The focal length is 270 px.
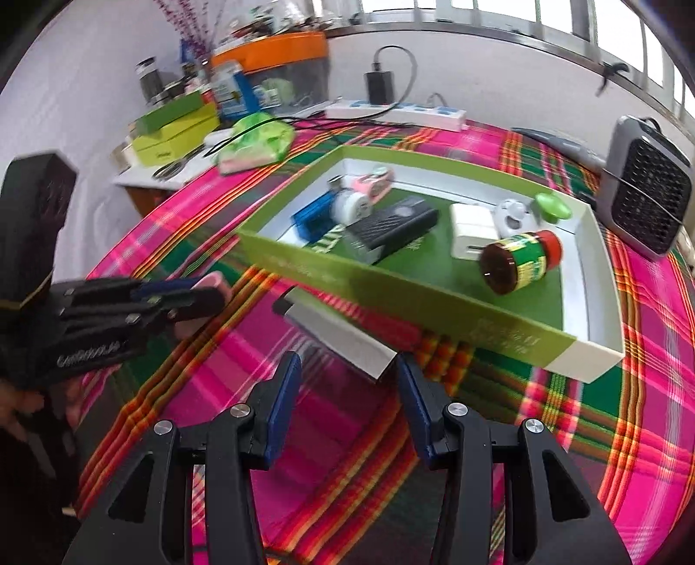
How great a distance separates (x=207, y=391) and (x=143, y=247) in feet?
0.73

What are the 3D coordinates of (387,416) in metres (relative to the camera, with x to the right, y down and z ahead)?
(0.020, 0.058, 0.115)

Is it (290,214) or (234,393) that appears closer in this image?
(234,393)

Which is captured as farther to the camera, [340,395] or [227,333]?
[227,333]

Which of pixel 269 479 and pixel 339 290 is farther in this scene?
pixel 339 290

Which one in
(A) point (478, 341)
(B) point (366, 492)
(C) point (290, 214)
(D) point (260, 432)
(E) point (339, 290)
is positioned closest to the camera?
(D) point (260, 432)

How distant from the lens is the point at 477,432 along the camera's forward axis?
0.06 meters

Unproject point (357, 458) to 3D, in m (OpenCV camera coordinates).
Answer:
(0.005, 0.075, 0.104)

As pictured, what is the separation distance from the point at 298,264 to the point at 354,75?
2.179 ft

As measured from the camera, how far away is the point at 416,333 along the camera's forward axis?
0.14 m

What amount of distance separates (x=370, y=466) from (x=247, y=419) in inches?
2.51

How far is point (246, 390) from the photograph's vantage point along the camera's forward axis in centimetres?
13.0

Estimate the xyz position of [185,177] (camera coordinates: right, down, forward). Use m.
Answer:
(-0.277, -0.198, 0.372)

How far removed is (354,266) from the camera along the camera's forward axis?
0.422 ft

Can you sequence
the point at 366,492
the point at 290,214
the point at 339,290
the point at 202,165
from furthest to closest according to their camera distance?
the point at 202,165 > the point at 290,214 > the point at 339,290 > the point at 366,492

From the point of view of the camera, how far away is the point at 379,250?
0.16 metres

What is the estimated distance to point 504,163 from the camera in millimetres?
265

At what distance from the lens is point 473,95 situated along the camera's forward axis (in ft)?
1.39

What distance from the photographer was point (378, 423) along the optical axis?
113 mm

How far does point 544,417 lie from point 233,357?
6.90 inches

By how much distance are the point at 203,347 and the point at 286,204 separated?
0.12 m

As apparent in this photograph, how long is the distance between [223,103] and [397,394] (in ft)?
2.43

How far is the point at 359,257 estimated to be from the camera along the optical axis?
0.18m
